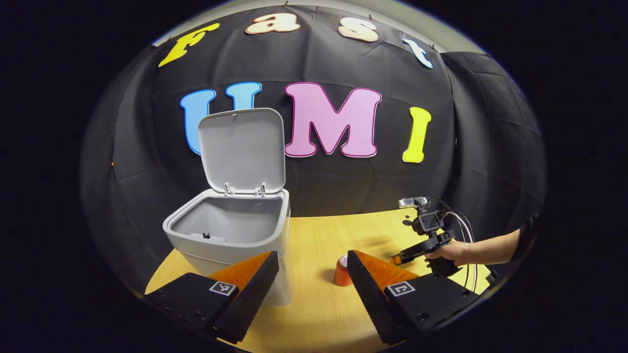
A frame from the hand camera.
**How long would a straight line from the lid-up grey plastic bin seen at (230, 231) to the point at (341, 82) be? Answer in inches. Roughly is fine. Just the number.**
26

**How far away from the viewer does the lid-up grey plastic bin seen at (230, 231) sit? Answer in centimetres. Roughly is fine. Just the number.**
37

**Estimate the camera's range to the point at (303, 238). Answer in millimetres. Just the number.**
561

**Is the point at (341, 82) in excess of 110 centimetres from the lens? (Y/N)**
N

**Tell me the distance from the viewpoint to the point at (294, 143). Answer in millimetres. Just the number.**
530

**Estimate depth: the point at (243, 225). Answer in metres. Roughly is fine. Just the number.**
0.38

